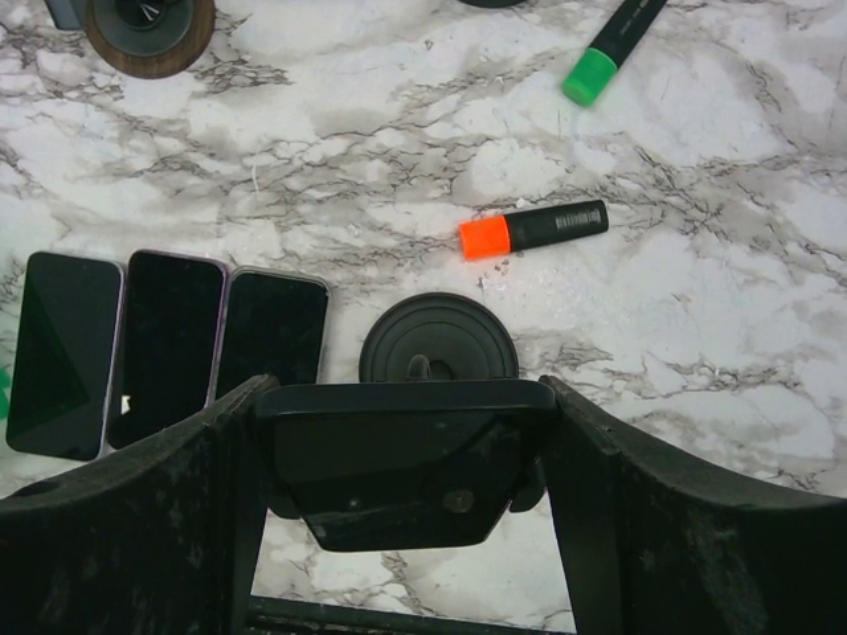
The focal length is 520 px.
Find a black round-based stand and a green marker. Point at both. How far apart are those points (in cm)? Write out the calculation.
Black round-based stand: pixel (433, 336), depth ≈ 36.3 cm
Green marker: pixel (625, 29), depth ≈ 36.2 cm
Gap in the image plane ≈ 25.6 cm
Depth gap = 36.3 - 36.2 = 0.1 cm
Total distance = sqrt(gap in the image plane^2 + depth gap^2) = sqrt(25.6^2 + 0.1^2) = 25.6 cm
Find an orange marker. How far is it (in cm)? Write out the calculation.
Location: (548, 225)
Edge pixels: (462, 243), (606, 213)
Apparent size = sqrt((606 - 462)^2 + (243 - 213)^2) = 147 px
Real size ≈ 10.5 cm
Distance from the camera = focal length * real size / apparent size = 520 * 10.5 / 147 = 37.1 cm
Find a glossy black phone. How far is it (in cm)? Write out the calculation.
Location: (274, 310)
Edge pixels: (225, 331), (322, 344)
Apparent size = sqrt((322 - 225)^2 + (344 - 331)^2) = 98 px
Real size ≈ 7.0 cm
Distance from the camera = focal length * real size / apparent size = 520 * 7.0 / 98 = 37.1 cm
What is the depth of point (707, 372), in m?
0.380
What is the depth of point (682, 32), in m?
0.378
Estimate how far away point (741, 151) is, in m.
0.379
